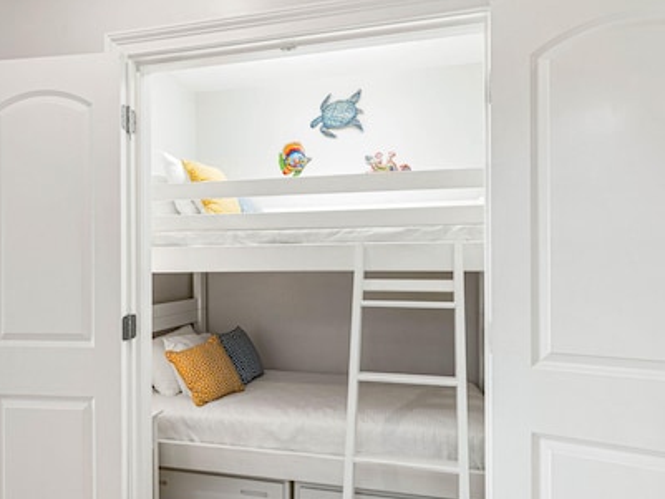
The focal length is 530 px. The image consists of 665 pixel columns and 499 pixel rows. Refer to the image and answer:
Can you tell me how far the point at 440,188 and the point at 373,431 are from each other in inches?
46.7

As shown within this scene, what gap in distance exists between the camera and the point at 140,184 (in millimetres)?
1990

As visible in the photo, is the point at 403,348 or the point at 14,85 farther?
the point at 403,348

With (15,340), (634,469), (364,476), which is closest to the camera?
(634,469)

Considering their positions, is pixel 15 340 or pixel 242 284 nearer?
pixel 15 340

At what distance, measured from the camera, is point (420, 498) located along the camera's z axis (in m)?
2.43

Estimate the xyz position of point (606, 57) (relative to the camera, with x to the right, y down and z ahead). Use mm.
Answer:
(716, -502, 1471)

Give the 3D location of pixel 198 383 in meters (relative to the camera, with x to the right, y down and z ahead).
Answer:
(-0.78, 0.78, 2.98)

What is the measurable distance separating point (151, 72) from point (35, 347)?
113cm

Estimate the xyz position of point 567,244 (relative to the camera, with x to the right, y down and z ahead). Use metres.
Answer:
(0.64, -0.01, 1.48)

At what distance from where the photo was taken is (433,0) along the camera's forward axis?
173cm

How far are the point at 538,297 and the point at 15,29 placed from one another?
2190 millimetres

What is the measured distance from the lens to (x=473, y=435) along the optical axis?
242cm

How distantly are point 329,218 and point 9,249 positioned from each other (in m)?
1.40

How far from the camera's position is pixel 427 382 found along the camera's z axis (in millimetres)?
2025

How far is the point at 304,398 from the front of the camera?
303cm

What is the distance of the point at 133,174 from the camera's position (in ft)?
6.46

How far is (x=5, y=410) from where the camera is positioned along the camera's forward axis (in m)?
1.90

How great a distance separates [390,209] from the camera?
255cm

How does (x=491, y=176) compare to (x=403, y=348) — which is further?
(x=403, y=348)

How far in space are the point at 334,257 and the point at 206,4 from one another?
1.23 metres

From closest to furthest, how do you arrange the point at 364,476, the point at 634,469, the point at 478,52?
the point at 634,469 → the point at 364,476 → the point at 478,52

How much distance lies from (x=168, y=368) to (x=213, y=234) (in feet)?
3.24
